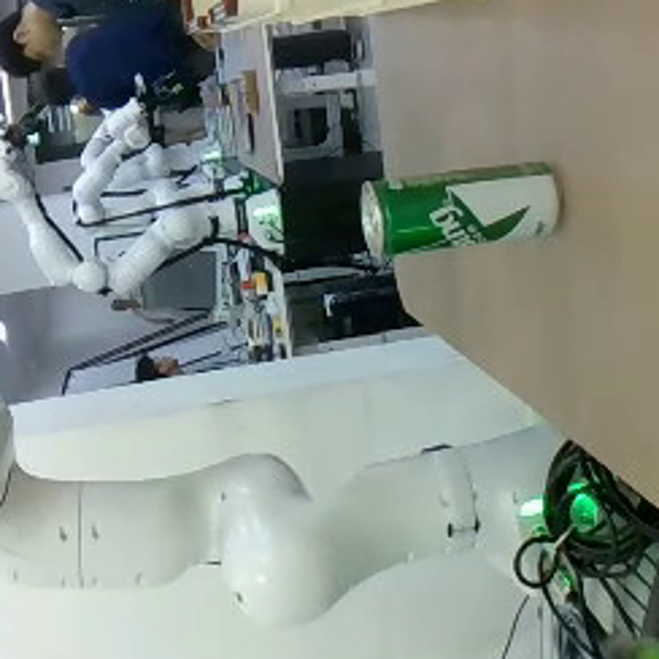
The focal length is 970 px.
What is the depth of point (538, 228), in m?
0.667
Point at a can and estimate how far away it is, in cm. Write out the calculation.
Location: (487, 206)
Edges: (362, 221), (557, 197)
Size in pixels = √((557 − 362)² + (221 − 197)²) = 196 px
Real size ≈ 13.7 cm
Distance from the camera = focal length × real size ÷ size in pixels = 970 × 13.7 ÷ 196 = 67.8 cm
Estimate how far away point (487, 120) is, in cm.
76.2
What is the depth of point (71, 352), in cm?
606.8
